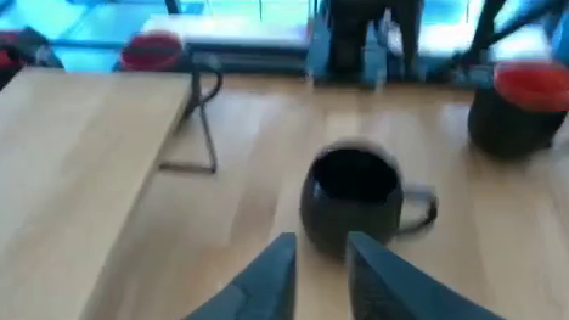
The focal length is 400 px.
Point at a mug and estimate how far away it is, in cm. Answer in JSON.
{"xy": [518, 112], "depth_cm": 44.6}
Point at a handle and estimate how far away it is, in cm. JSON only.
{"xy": [416, 192], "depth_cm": 48.8}
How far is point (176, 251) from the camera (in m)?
0.448
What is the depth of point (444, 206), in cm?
47.6
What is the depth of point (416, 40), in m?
0.283
